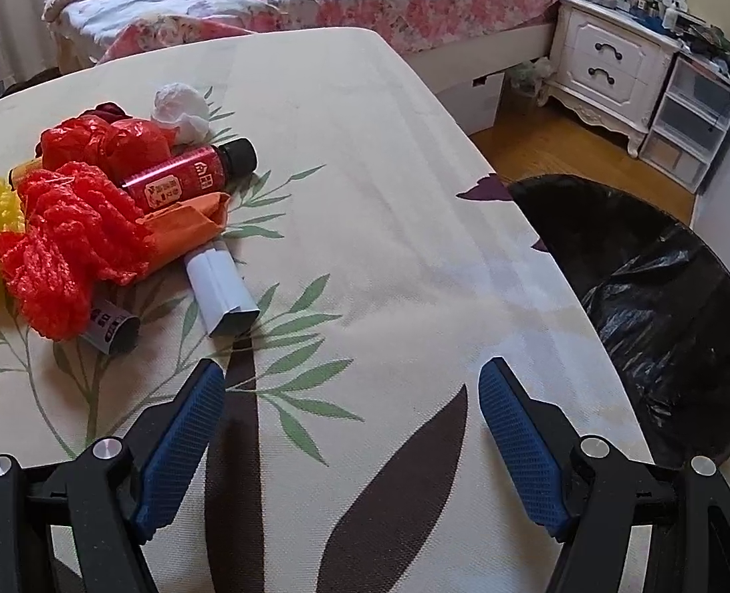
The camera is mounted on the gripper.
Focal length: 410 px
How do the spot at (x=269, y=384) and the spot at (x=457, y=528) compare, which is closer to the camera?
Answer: spot at (x=457, y=528)
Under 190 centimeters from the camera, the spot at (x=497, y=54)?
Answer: Yep
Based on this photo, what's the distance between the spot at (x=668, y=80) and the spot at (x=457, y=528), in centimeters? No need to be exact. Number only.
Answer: 182
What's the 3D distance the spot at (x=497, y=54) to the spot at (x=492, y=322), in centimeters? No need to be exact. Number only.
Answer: 139
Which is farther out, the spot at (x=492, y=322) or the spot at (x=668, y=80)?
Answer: spot at (x=668, y=80)
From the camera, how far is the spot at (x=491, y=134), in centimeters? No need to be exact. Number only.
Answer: 141
